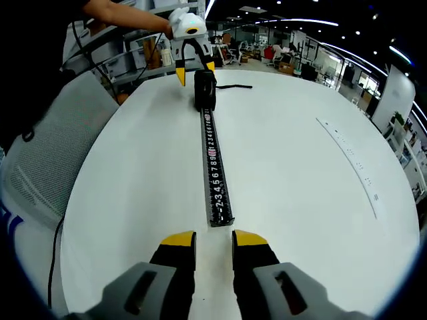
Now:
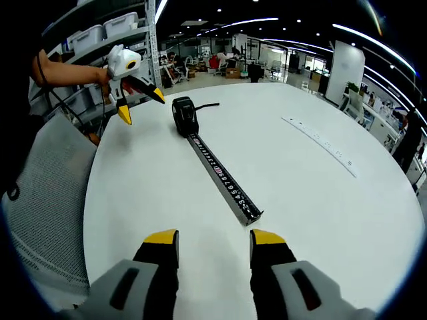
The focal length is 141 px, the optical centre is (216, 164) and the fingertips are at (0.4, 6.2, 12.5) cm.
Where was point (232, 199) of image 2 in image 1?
[209, 189]
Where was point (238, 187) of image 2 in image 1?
[223, 178]
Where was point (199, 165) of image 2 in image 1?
[198, 142]
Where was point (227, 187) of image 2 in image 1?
[212, 173]
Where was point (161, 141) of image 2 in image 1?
[175, 111]
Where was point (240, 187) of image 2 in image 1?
[225, 179]
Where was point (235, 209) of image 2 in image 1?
[208, 203]
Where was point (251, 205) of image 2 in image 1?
[226, 205]
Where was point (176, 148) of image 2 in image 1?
[186, 120]
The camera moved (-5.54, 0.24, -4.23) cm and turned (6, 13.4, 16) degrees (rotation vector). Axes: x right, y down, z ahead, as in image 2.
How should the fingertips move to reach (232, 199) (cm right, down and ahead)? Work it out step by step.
In image 1: (209, 189)
Lens distortion: small
Corrected for the turn = (209, 189) rotated by (-6, -13.4, -16) degrees = (185, 211)
Shift in x = 185 - 232 = -47 px
Pixels from centre = 185 - 216 = -31 px
Depth = (focal length * move right - pixels from centre * move ahead) / shift = (141 * (-5.54) - (-31) * (-4.23)) / (-47) = (-781.14 - 131.13) / (-47) = -912.27 / (-47) = 19.4 cm
Right of the camera = (x - centre x) * depth / focal length = (232 - 216) * 19.4 / 141 = 2.2 cm
Down from the camera = (y - centre y) * depth / focal length = (199 - 164) * 19.4 / 141 = 4.8 cm
Offset = (right, down, depth) - fingertips = (2.2, 4.8, 19.4) - (0.4, 6.2, 12.5) = (1.8, -1.4, 6.9) cm
Between the fingers? no
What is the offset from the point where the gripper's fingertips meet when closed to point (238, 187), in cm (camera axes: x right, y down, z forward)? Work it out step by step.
In image 1: (223, 178)
Lens distortion: small
Corrected for the turn = (223, 178) rotated by (-6, -13.4, -16) degrees = (196, 195)
Shift in x = 196 - 238 = -42 px
Pixels from centre = 196 - 216 = -20 px
Depth = (focal length * move right - pixels from centre * move ahead) / shift = (141 * (-5.54) - (-20) * (-4.23)) / (-42) = (-781.14 - 84.6) / (-42) = -865.74 / (-42) = 20.6 cm
Right of the camera = (x - centre x) * depth / focal length = (238 - 216) * 20.6 / 141 = 3.2 cm
Down from the camera = (y - centre y) * depth / focal length = (187 - 164) * 20.6 / 141 = 3.4 cm
Offset = (right, down, depth) - fingertips = (3.2, 3.4, 20.6) - (0.4, 6.2, 12.5) = (2.8, -2.8, 8.1) cm
Between the fingers? no
